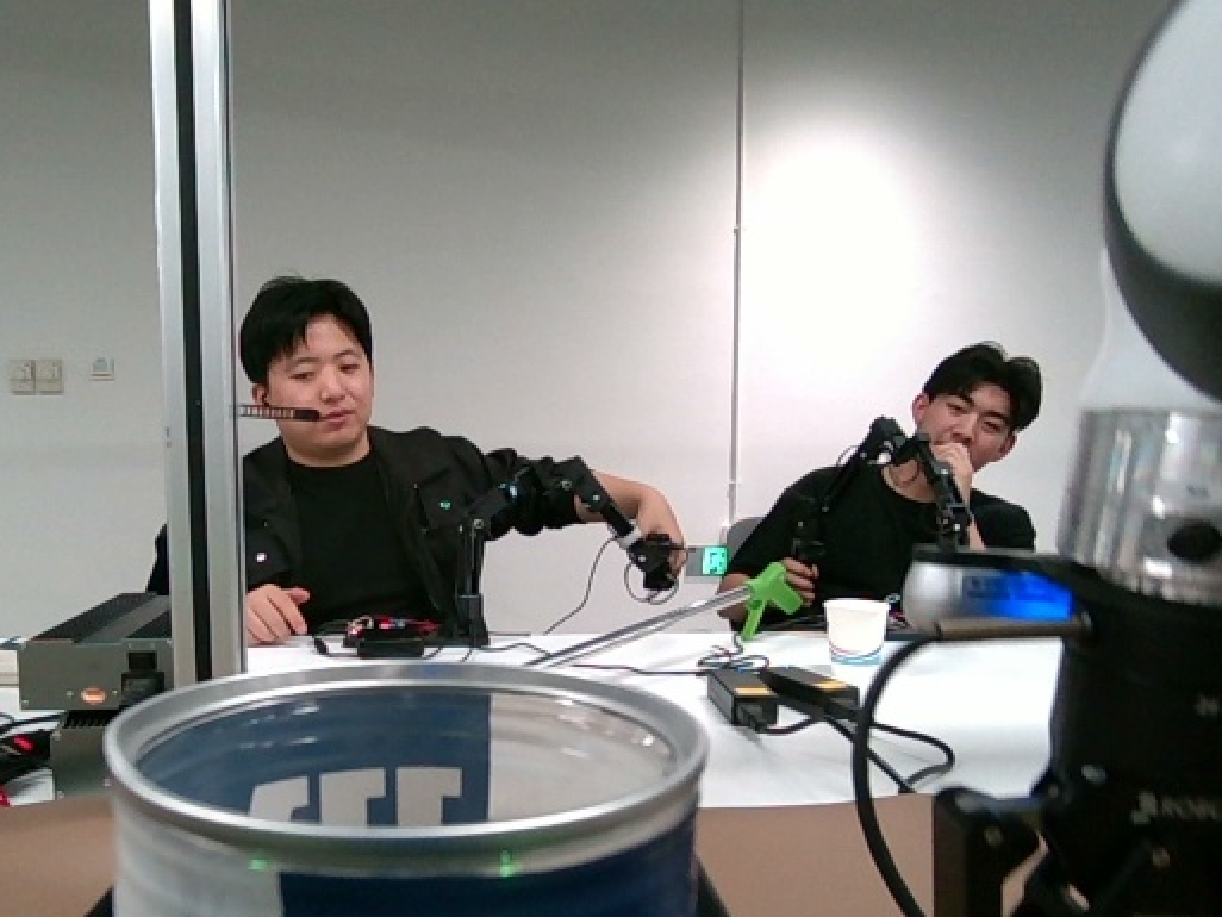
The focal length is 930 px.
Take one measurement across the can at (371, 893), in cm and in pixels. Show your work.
Real size ≈ 6.8 cm
Edge pixels: (115, 893), (694, 893)
Size in pixels = 694 - 115 = 579 px
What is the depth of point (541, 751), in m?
0.145
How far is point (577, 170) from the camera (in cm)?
336.8
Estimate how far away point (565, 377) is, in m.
3.482
